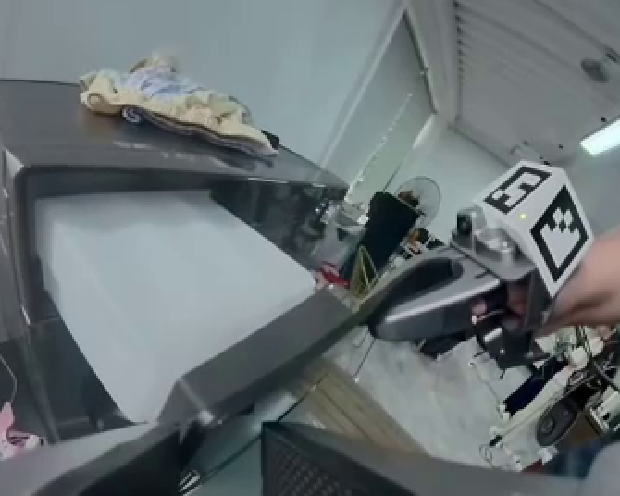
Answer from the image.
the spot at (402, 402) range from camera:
81.1 in
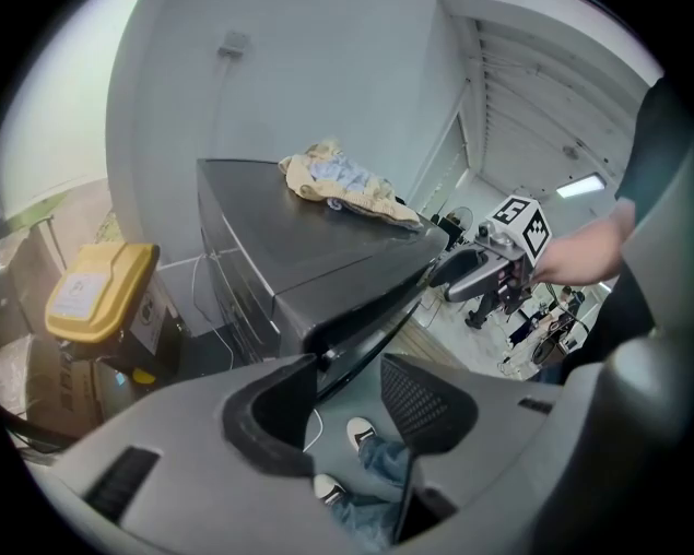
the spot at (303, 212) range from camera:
8.0 in
